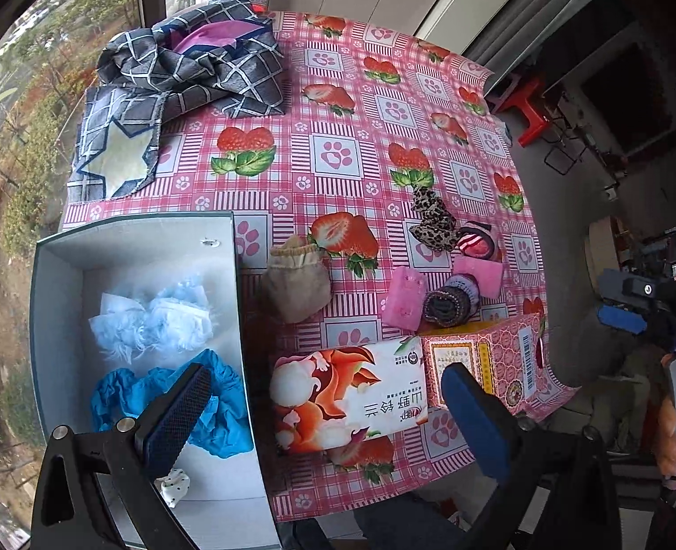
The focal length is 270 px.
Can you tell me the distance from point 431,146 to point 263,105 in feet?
0.911

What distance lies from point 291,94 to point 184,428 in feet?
1.443

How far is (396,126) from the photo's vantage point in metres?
0.399

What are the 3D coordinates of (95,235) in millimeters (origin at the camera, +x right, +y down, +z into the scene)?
(-212, -38, 167)

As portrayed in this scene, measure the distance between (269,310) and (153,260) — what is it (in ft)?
0.458

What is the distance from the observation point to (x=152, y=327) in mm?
202

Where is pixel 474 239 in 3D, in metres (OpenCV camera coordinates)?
(0.193, -0.052, 0.351)

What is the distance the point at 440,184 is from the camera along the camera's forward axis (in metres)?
0.397

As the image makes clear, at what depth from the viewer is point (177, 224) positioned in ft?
0.637

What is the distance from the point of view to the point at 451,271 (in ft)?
1.183

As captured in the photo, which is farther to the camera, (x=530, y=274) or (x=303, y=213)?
(x=530, y=274)

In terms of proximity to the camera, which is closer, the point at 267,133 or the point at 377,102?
the point at 267,133

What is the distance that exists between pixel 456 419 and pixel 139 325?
249mm

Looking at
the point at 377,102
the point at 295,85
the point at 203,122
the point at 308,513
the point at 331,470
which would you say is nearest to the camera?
the point at 308,513

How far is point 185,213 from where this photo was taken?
181mm

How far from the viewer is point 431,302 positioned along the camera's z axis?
1.003 ft

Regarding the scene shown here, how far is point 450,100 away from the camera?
47.5cm
